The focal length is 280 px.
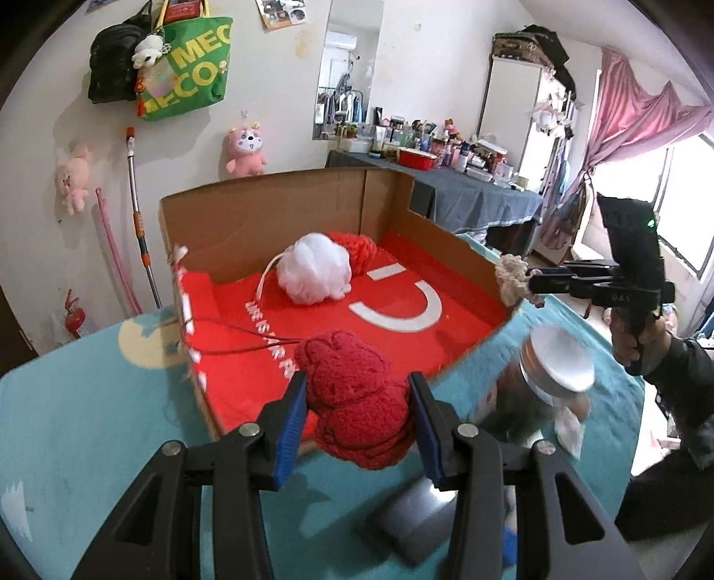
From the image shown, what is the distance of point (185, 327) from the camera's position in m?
0.20

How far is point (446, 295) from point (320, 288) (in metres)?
0.19

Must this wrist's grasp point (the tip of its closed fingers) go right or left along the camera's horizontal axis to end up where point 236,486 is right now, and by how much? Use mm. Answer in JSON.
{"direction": "left", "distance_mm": 30}

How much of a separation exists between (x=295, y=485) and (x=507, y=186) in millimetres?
1546

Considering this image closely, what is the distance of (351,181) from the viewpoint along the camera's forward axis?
369mm

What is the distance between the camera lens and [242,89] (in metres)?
0.76

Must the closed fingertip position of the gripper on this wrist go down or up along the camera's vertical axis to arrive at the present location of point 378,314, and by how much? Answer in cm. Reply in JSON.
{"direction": "up", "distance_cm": 2.9}

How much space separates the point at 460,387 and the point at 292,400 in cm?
22.3

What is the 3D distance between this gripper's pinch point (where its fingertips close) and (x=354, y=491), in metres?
0.11

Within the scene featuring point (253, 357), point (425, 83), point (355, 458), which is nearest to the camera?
point (355, 458)

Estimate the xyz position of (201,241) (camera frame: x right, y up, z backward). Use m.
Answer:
(-0.190, 0.084, -0.287)

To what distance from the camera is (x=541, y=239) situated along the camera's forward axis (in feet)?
7.09

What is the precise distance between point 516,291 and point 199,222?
35.4cm

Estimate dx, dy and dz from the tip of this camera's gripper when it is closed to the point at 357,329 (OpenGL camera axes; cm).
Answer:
(0.0, 1.3, -17.7)

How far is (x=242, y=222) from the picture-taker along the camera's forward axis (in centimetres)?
31.0

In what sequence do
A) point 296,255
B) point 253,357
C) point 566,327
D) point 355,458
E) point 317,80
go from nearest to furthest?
point 355,458, point 253,357, point 296,255, point 566,327, point 317,80

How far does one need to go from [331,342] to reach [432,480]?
0.07 metres

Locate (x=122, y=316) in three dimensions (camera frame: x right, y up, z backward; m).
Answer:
(-1.184, -0.035, -0.995)

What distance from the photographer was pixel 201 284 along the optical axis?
29.0 cm

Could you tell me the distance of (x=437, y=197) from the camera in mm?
810

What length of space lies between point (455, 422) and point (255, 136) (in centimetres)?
118.2

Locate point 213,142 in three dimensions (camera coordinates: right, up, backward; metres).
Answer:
(-0.590, 0.685, -0.857)

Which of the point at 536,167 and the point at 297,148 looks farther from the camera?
the point at 536,167

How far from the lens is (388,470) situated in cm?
19.3

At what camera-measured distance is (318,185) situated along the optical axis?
1.123ft

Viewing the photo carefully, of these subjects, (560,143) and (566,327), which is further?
(560,143)
